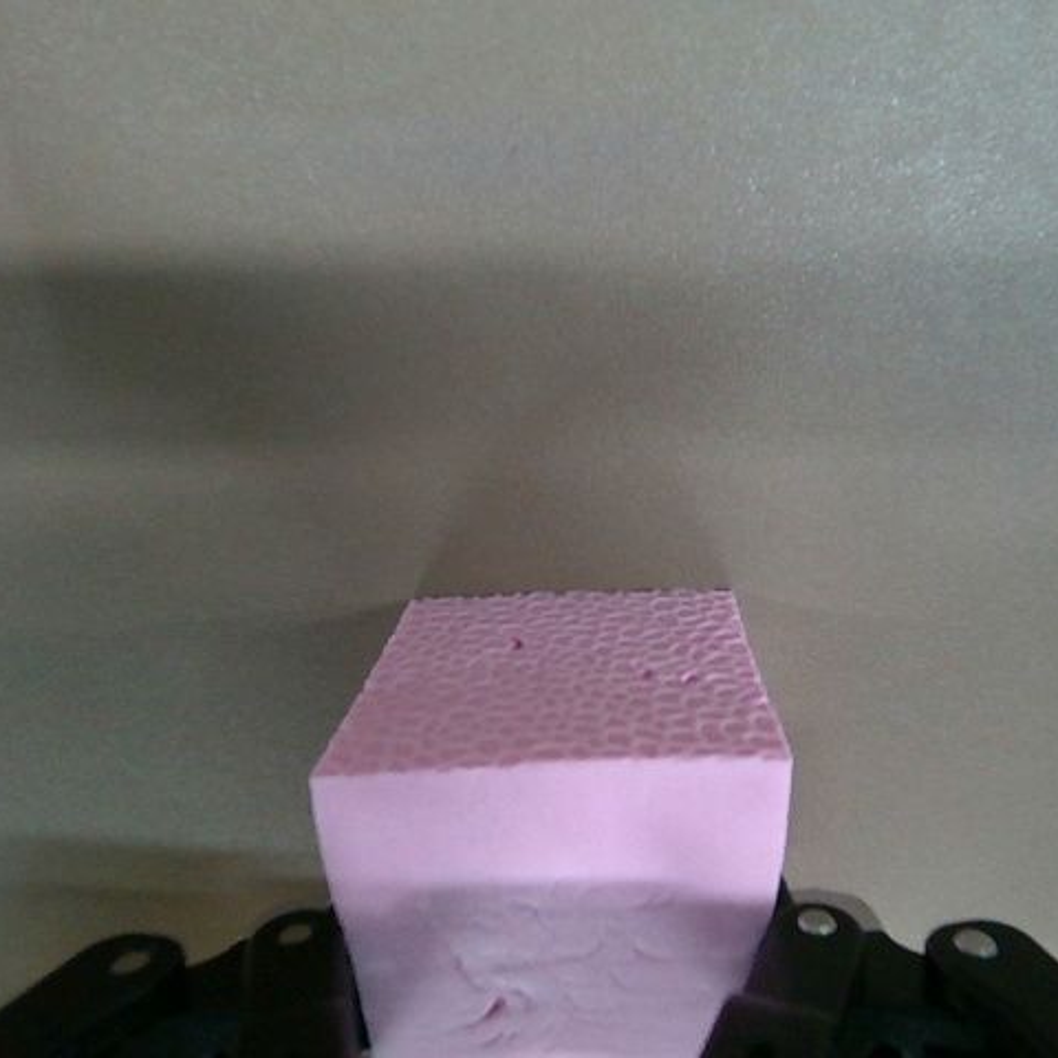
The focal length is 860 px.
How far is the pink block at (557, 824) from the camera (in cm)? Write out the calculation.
Actual size ≈ 5.7 cm
Edges: (316, 824), (785, 824)
Apparent size = 785 - 316 = 469 px
Distance from the camera = focal length × actual size / apparent size = 860 × 5.7 / 469 = 10.5 cm
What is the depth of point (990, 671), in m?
0.165
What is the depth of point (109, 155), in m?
0.136
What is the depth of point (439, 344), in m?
0.145
